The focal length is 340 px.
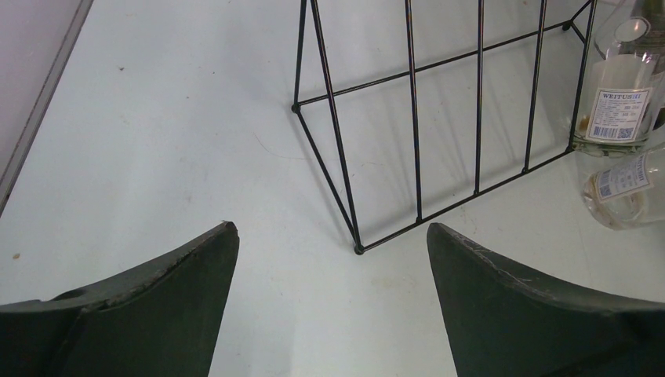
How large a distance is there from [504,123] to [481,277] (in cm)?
45.7

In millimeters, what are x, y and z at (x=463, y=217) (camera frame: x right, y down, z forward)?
(162, 35, 424)

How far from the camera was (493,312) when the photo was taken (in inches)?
3.44

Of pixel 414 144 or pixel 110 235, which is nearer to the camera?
pixel 110 235

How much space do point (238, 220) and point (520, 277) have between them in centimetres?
32.7

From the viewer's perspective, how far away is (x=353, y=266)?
1.243ft

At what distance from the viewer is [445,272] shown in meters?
0.12

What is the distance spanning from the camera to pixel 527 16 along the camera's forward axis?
57.1 centimetres

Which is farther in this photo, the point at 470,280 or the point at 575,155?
the point at 575,155

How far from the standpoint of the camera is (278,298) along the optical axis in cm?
35.4

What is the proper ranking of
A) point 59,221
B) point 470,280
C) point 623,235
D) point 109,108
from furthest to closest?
point 623,235, point 109,108, point 59,221, point 470,280

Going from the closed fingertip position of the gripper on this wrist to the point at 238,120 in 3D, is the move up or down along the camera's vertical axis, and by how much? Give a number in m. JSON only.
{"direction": "up", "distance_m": 0.102}

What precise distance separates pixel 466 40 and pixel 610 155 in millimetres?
259

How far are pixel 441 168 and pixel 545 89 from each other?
0.24 metres

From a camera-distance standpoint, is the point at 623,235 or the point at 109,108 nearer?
the point at 109,108

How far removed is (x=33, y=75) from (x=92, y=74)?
0.215 feet

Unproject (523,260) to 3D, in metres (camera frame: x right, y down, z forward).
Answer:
(0.236, 0.089, 0.419)

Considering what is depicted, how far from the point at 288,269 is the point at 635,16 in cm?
51.7

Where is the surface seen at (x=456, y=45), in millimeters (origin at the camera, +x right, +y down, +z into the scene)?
(188, -221, 519)

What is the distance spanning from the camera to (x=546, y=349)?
66 mm

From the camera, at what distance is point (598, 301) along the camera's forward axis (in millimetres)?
63

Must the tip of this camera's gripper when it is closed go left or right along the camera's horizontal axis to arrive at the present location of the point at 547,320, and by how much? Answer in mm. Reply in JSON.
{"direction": "right", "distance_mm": 44}

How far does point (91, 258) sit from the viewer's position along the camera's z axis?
0.34 meters

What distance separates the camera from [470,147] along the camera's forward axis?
1.511 feet

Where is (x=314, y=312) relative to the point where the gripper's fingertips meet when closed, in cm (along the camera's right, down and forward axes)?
(-2.0, 11.2, 20.6)

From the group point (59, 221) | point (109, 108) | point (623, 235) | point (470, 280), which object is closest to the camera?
point (470, 280)

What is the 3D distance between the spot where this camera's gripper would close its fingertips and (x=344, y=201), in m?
0.25
